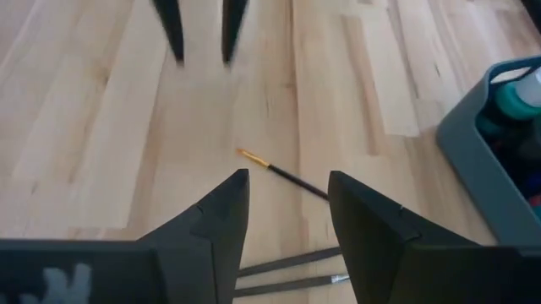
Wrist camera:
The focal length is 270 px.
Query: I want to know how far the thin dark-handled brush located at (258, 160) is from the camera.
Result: 25 centimetres
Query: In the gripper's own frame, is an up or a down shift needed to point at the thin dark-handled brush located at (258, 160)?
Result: Down
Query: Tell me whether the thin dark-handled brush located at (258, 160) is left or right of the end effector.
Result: Left
